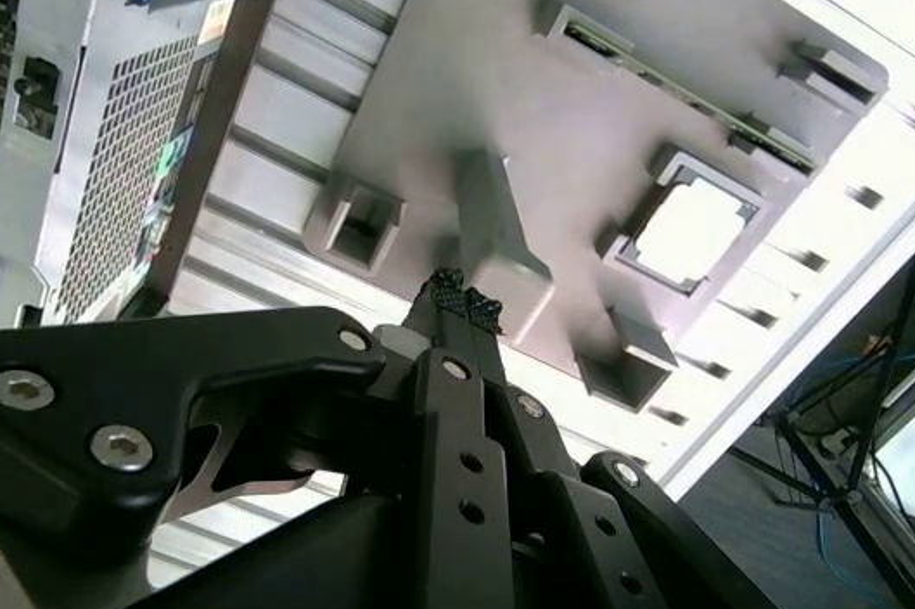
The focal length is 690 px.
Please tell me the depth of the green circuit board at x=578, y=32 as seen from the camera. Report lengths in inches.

11.5

